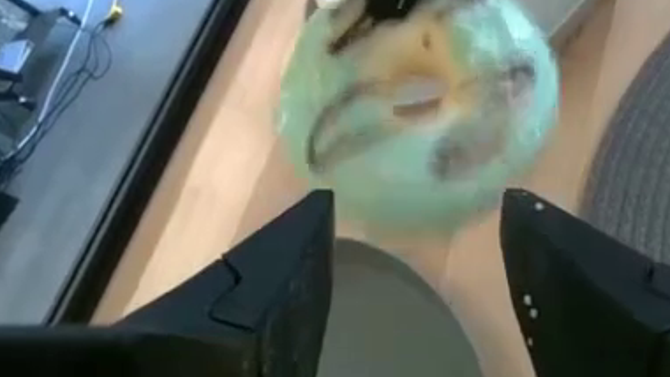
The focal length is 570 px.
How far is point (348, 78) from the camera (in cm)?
16.0
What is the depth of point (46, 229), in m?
2.219
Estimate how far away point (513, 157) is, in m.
0.148
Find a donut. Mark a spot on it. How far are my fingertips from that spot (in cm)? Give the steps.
Where the fingertips would meet: pixel (423, 220), depth ≈ 11.0 cm
Donut: pixel (416, 124), depth ≈ 15.0 cm
Ahead = object depth - fingertip depth = 15.0 - 11.0 = 4.0 cm
Right of the fingertips ≈ 0.2 cm
Down from the fingertips ≈ -1.8 cm
Distance = √(ahead² + right² + down²) = √(4.0² + 0.2² + (-1.8)²) = 4.4 cm
